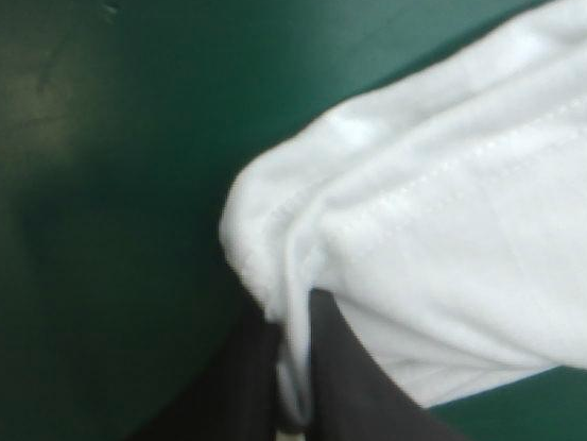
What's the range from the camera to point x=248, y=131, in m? 0.102m
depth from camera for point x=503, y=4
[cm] 9.2cm
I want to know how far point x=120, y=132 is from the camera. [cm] 10.0cm
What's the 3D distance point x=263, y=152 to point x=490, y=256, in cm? 5.2cm
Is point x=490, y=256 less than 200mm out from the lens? yes
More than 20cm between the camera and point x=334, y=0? no
